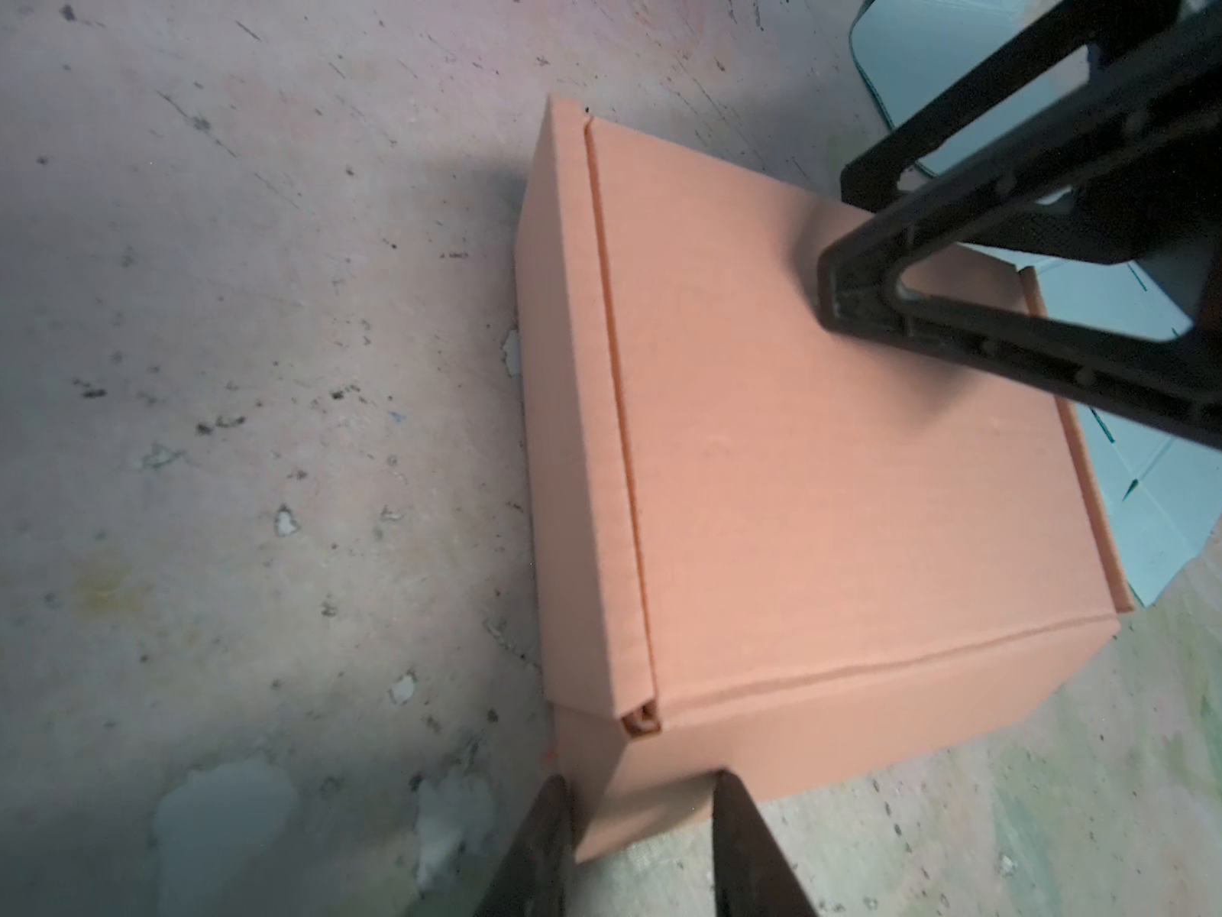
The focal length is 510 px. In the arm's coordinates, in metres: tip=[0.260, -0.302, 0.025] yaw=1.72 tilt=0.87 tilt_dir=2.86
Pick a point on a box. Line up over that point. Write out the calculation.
Box: pixel (828, 571)
Going straight down, the gripper lands at: (633, 799)
Error right in the image ≈ 0.028 m
Error up in the image ≈ 0.036 m
Image right, in the arm's axes = (cos(yaw), sin(yaw)) = (cos(1.72), sin(1.72)) = (-0.149, 0.989)
Image up, in the arm's axes = (-sin(yaw), cos(yaw)) = (-0.989, -0.149)
Move = error right × image right + error up × image up = 0.028 × (-0.149, 0.989) + 0.036 × (-0.989, -0.149) = (-0.040, 0.022) m
Target = tip + move = (0.260, -0.302) + (-0.040, 0.022) = (0.220, -0.280) m
Distance to move = √((-0.040)² + 0.022²) = 0.046 m
Lined up before the move (within 0.02 m)? 0.046 ≥ 0.02, so no
